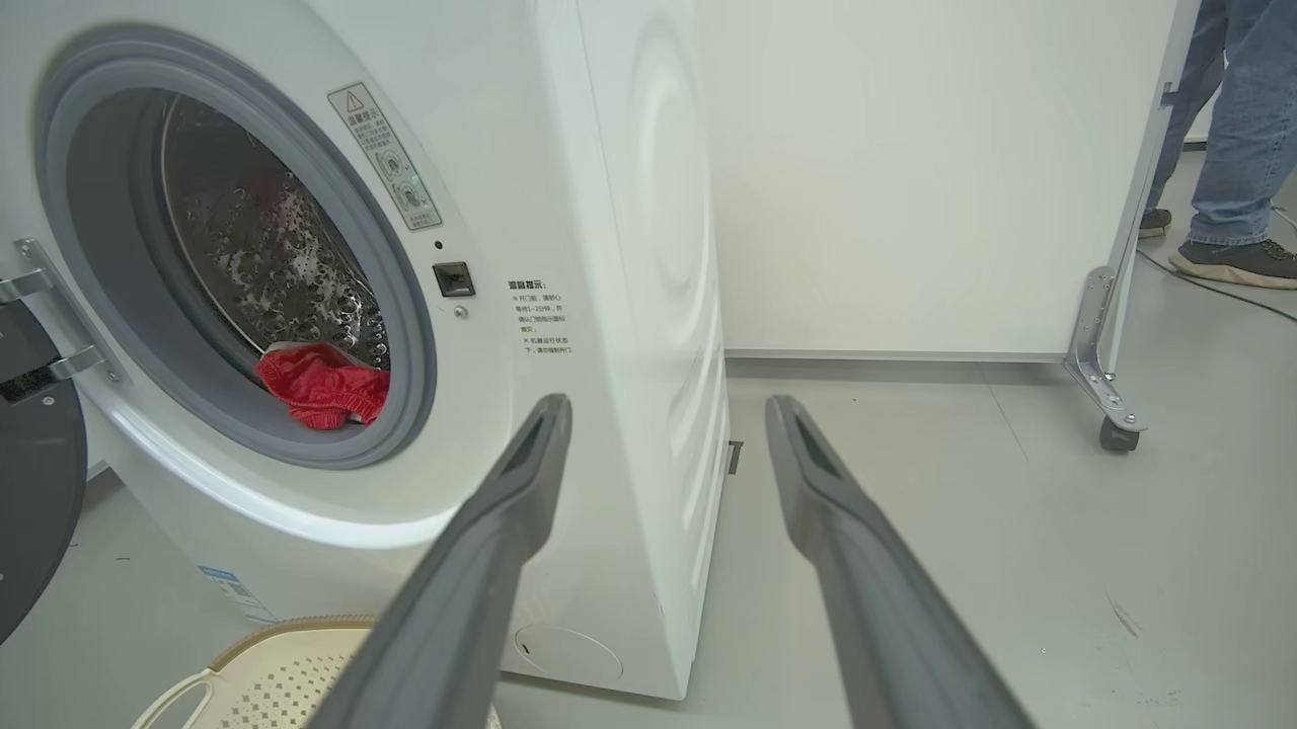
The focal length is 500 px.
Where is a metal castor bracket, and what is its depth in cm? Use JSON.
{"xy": [1123, 426], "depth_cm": 68.1}
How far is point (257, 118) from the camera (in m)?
0.272
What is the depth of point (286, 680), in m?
0.509
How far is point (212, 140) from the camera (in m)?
0.411
